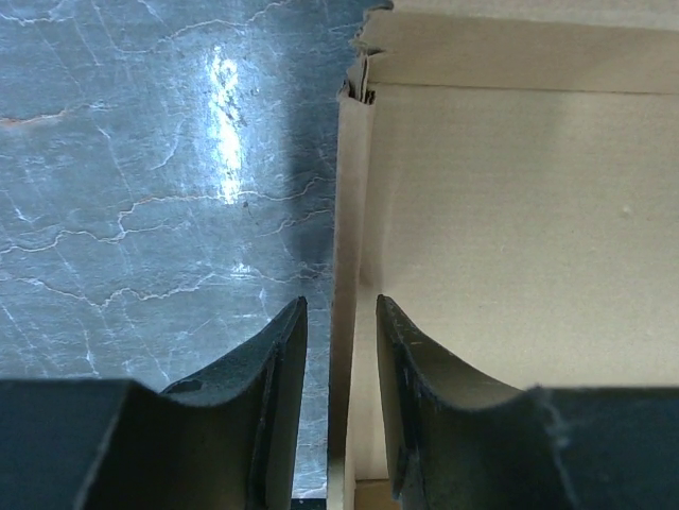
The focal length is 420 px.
1. Tell me the distance between the camera and the spot at <45, 38>. Roughly is fine.
It's 118 millimeters away.
2. Tell me the distance between the camera and the spot at <179, 109>. Roughly is fine.
It's 128 millimeters away.
3. Tell me the distance between the camera and the spot at <178, 372>. Roughly is fine.
It's 172 millimeters away.
4. Tell me the distance between the camera and the spot at <240, 491>. Roughly is fine.
It's 67 millimeters away.
5. Tell me the distance between the camera and the spot at <486, 89>. Roughly is fine.
It's 132 millimeters away.
6. Tell me the distance between the camera and the spot at <441, 242>. Roughly is fine.
It's 154 millimeters away.
7. Estimate the camera's range to the spot at <433, 486>. Roughly is fine.
The camera is 65 millimeters from the spot at <433, 486>.
8. dist the spot at <240, 491> to the spot at <441, 242>? Roughly is fine.
Approximately 110 millimeters.
